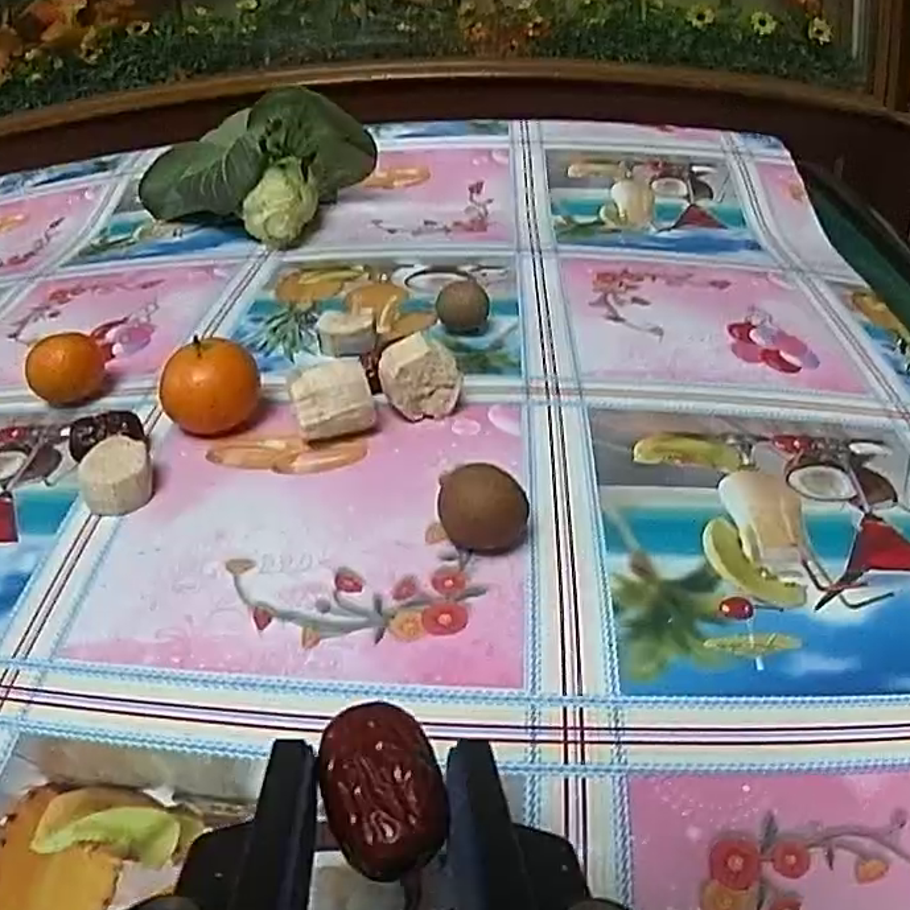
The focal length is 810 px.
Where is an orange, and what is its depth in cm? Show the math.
Pixel: (210, 381)
Edges: (159, 387), (259, 387)
Span in the image = 259 - 159 = 100 px
True span: about 3.5 cm
Depth = focal length * true span / span in the image = 810 * 3.5 / 100 = 28.4 cm
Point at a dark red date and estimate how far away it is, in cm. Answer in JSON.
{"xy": [386, 803], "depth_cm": 11.1}
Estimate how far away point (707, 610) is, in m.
0.202
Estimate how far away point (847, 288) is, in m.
0.359
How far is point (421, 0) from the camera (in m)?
1.078
